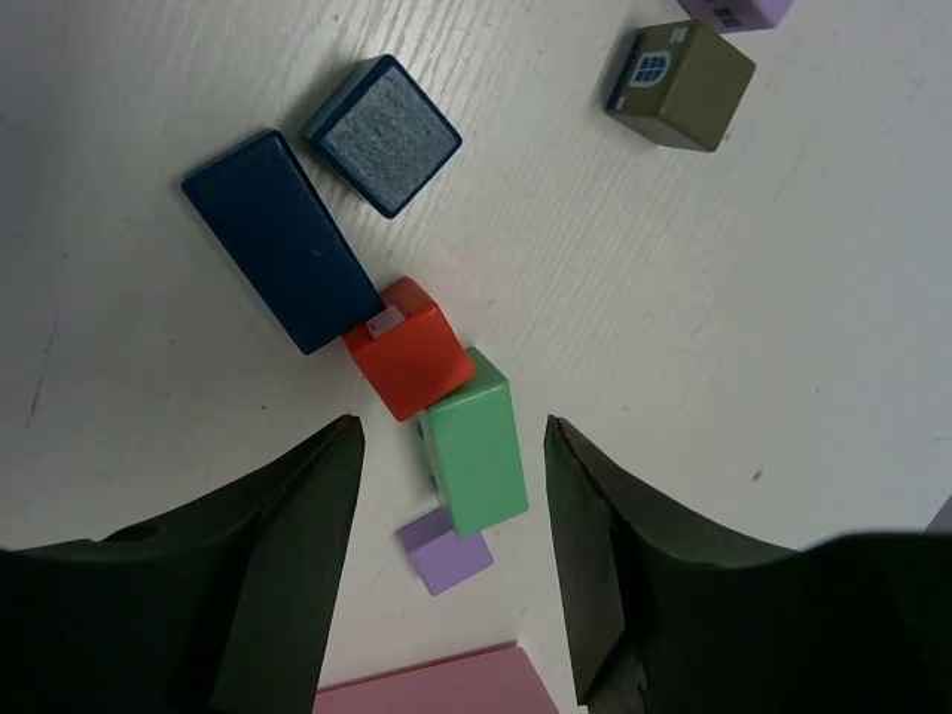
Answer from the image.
Q: Estimate depth: the light purple cube located at 444,558.
A: 23.5 centimeters
Q: Give the lateral move that would center the gripper on the blue cube located at 378,133.
A: 1.9 centimeters to the left
Q: Ignoring left-right and up-down, how far ahead of the fingers along the gripper's pointing direction is the green block located at 470,439?
A: 2.4 centimeters
Q: Within 2.2 centimeters, is the end effector aimed at the green block located at 470,439?
A: No
Q: So how far away from us is the blue cube located at 378,133 in this picture?
A: 14.7 centimeters
Q: sideways move needed to align with the light purple cube located at 444,558?
A: 0.7 centimeters to the left
